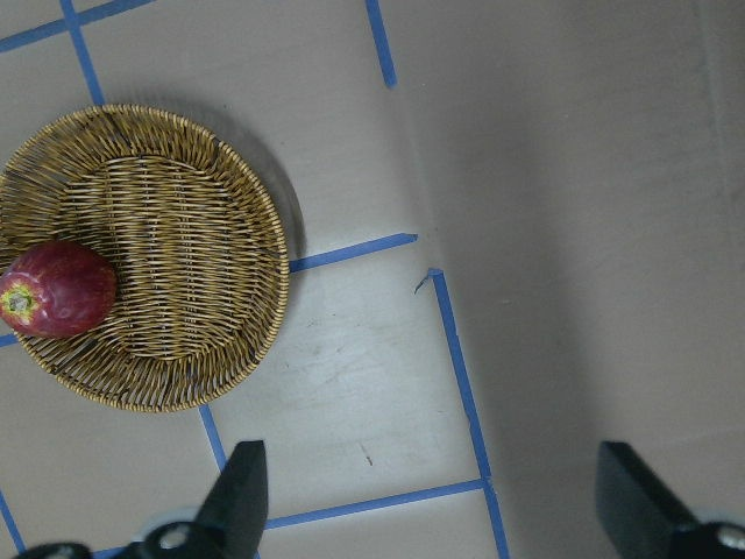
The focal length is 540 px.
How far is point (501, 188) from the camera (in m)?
0.444
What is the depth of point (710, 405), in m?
0.473
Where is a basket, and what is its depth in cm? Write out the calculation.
Pixel: (130, 181)
Opposite edges: (144, 107), (144, 410)
Span in the image = 410 - 107 = 303 px
Physical span ~ 25.1 cm
Depth = focal length * physical span / span in the image = 540 * 25.1 / 303 = 44.7 cm
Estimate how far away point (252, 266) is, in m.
0.462
